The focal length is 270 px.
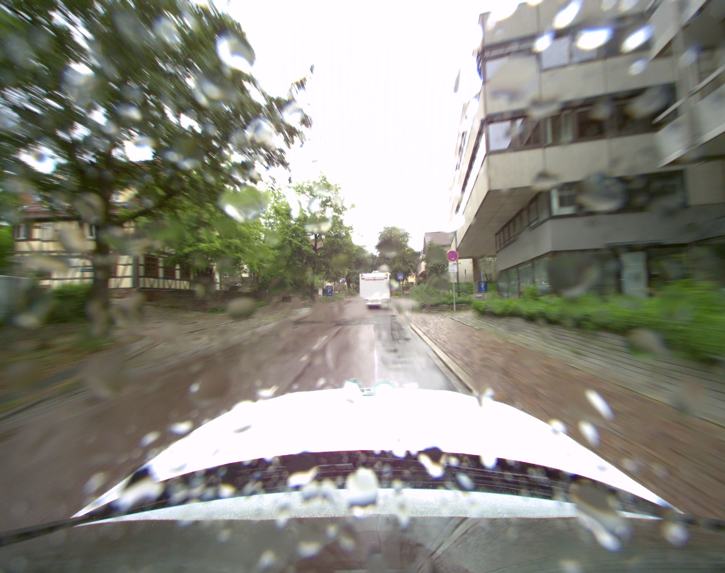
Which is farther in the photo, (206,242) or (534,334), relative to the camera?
(206,242)

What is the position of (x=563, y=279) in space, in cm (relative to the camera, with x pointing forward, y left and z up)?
(1199, -866, 22)

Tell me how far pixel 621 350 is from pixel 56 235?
2826 cm

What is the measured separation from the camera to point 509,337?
7188 millimetres

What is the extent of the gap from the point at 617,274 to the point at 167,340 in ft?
57.3

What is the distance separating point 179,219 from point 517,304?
38.9ft

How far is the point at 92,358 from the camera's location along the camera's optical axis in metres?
5.73

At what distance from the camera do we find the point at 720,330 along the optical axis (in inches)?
130

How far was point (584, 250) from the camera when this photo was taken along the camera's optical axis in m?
11.9

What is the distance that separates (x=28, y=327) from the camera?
343 inches

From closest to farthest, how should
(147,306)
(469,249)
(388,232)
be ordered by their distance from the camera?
(147,306) → (469,249) → (388,232)

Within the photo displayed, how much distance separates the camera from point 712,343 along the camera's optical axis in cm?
322

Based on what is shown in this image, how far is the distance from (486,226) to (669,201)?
888 centimetres

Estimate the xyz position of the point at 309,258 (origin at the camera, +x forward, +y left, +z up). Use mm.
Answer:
(25350, 5457, 2414)

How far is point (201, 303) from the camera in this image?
17263mm

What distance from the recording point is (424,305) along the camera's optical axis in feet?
51.1

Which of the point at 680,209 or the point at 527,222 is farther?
the point at 527,222

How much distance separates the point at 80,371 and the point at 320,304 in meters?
20.9

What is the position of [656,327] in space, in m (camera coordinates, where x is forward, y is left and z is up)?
(3.87, -4.13, -0.60)

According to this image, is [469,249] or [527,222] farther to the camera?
[469,249]

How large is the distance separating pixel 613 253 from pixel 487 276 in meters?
30.1

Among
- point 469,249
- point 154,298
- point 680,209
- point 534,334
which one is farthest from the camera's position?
point 469,249

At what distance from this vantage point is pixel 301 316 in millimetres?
16181
